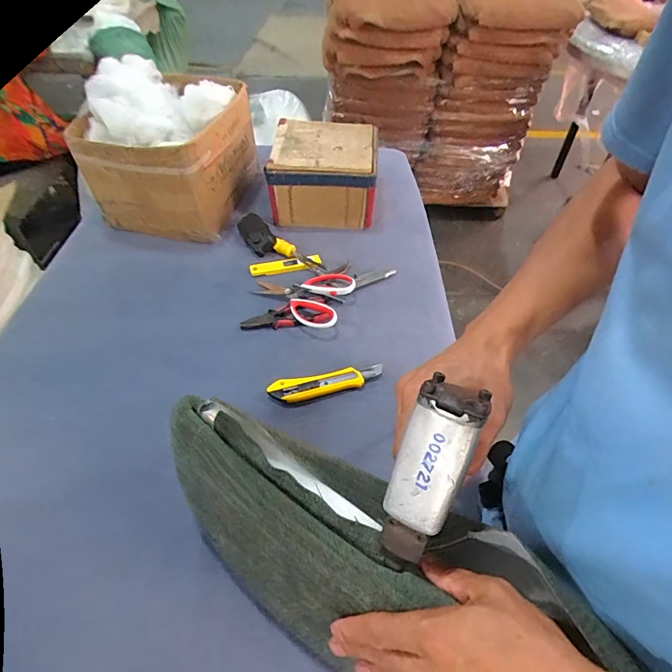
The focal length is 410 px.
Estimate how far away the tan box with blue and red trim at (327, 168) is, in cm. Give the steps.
Edge pixels: (264, 171), (377, 171)
Actual span across the line of sight ≈ 24.4 cm
Apparent span = 377 - 264 = 113 px
Distance = focal length · actual span / apparent span = 410 · 24.4 / 113 = 88.5 cm
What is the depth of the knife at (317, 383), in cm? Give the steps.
Edge pixels: (267, 393), (382, 372)
Actual span across the line of sight ≈ 17.3 cm
Apparent span = √((382 - 267)² + (393 - 372)²) = 117 px
Distance = focal length · actual span / apparent span = 410 · 17.3 / 117 = 60.6 cm
